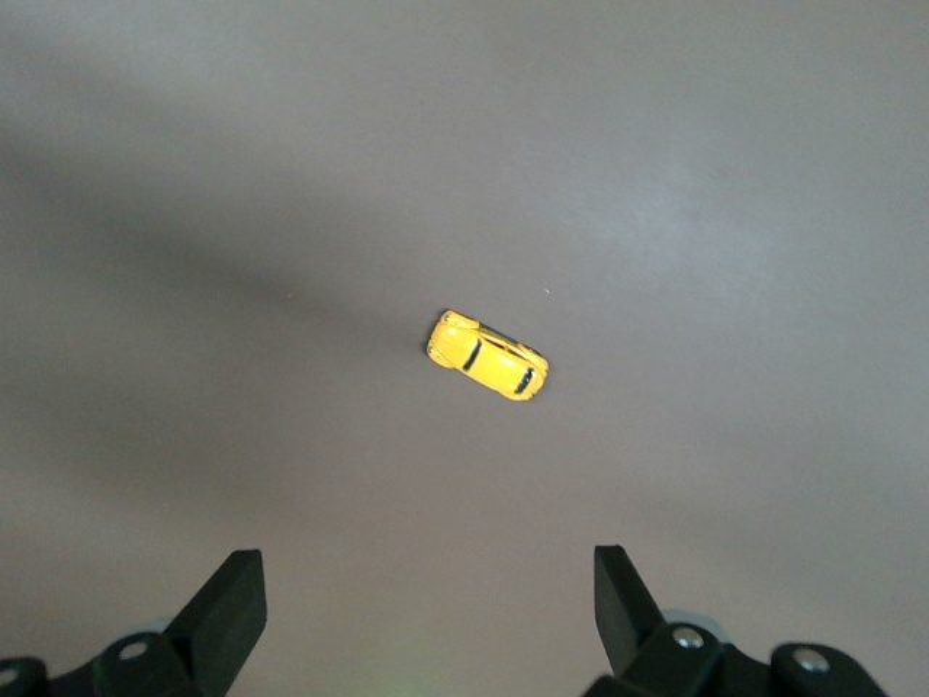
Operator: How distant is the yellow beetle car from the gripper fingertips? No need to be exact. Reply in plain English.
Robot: 302mm from the fingertips.
